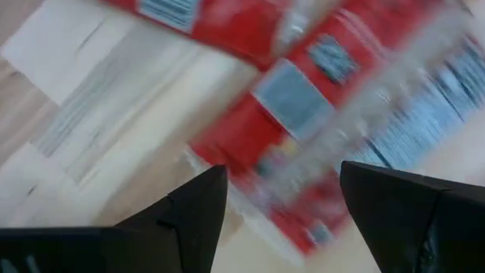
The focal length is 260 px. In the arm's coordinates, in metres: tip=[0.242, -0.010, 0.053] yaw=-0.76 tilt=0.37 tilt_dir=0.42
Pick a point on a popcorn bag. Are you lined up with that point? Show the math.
Popcorn bag: at (244, 16)
Spot straight below the gripper: (266, 161)
Offset right in the picture ≈ -0.012 m
Offset up in the picture ≈ 0.080 m
Picture right, in the arm's axes = (cos(yaw), sin(yaw)) = (cos(-0.76), sin(-0.76)) = (0.725, -0.689)
Picture up, in the arm's axes = (-sin(yaw), cos(yaw)) = (0.689, 0.725)
Move = offset right × picture right + offset up × picture up = -0.012 × (0.725, -0.689) + 0.080 × (0.689, 0.725) = (0.046, 0.066) m
Goal = tip + move = (0.242, -0.010) + (0.046, 0.066) = (0.288, 0.056) m
Length of the move = √(0.046² + 0.066²) = 0.080 m
Lined up (within 0.02 m)? 0.080 ≥ 0.02, so no
